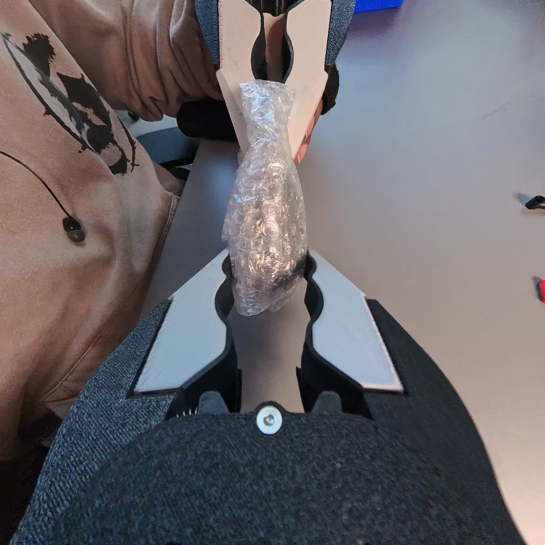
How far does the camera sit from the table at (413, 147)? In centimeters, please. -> ~22.4 cm.
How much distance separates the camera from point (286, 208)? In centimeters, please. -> ~11.7 cm.
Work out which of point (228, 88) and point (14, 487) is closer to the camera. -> Point (228, 88).
